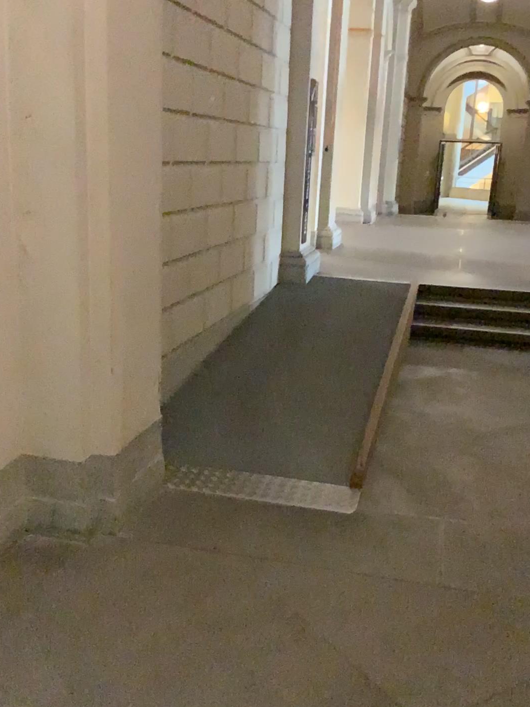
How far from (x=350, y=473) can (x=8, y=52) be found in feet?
7.90

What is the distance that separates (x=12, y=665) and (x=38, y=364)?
1.13 meters

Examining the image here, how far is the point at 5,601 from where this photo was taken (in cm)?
278

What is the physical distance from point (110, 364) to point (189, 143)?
1983 millimetres

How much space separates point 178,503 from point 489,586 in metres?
1.43

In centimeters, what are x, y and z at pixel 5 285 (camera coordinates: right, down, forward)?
(-98, -25, 303)

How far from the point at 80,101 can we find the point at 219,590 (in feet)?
6.09

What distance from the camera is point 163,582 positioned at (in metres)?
2.98

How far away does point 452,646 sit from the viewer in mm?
2644

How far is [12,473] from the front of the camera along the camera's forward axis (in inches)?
123

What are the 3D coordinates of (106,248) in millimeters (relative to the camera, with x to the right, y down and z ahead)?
(-620, -412, 3147)

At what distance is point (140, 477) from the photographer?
3711 mm

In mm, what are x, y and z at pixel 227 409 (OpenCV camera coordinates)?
(-221, 327, 4641)

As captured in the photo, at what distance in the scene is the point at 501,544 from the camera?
3364 millimetres

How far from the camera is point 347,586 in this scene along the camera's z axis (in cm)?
300

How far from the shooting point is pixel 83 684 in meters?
2.39

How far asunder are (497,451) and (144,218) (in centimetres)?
242

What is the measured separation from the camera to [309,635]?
2683 millimetres
